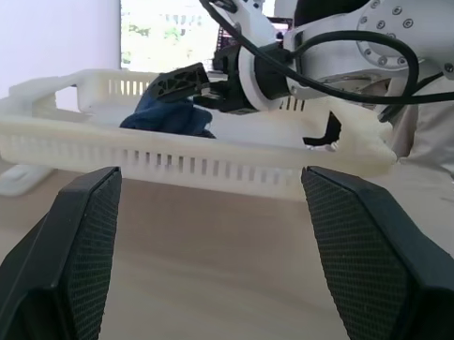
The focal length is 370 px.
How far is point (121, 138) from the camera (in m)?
0.30
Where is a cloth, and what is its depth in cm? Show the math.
Location: (179, 117)
Edge pixels: (136, 108), (211, 117)
Size in pixels = sqrt((211 - 136)**2 + (117 - 108)**2) = 76 px
Actual size ~ 7.4 cm
Depth = focal length * actual size / size in pixels = 370 * 7.4 / 76 = 36.0 cm
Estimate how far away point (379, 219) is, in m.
0.07
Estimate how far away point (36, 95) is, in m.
0.43
